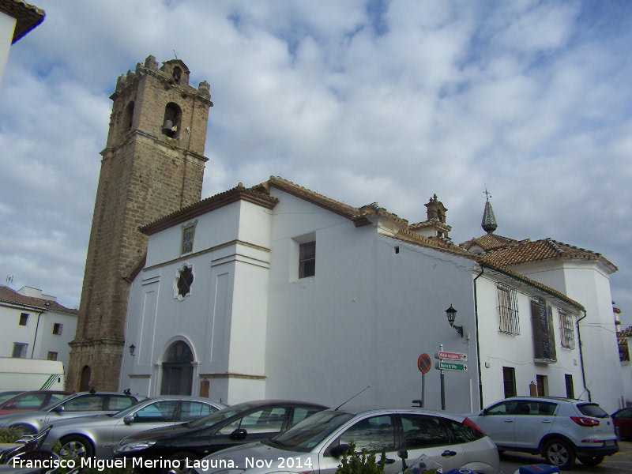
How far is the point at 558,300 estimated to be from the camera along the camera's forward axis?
1711cm

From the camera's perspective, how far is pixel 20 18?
1129 centimetres

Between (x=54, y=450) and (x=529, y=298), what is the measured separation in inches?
509

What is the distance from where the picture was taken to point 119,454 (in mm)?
7137

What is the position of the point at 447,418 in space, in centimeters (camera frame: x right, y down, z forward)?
(160, 221, 627)

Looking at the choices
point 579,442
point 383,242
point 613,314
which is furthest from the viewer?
point 613,314

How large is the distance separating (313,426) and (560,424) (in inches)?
235

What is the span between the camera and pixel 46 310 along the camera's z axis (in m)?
36.4

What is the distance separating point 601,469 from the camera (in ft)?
31.2

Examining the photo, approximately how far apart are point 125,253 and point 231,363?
32.8 feet

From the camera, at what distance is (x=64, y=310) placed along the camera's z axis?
125 ft

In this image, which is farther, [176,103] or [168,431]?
[176,103]

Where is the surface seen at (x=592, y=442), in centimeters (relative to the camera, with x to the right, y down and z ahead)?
(489, 363, 910)

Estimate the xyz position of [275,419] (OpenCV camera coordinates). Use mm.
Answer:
(-619, 2771, 7820)

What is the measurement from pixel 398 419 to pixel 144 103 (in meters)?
22.9

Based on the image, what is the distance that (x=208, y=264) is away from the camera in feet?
57.1

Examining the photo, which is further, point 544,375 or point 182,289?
point 182,289

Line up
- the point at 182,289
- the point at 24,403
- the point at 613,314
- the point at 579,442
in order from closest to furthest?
1. the point at 579,442
2. the point at 24,403
3. the point at 182,289
4. the point at 613,314

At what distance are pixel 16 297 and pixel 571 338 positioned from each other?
35.5 metres

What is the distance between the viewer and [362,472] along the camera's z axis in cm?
443

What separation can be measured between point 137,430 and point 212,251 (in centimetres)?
892

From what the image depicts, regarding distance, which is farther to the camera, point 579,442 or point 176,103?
point 176,103

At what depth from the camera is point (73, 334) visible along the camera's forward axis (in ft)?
127
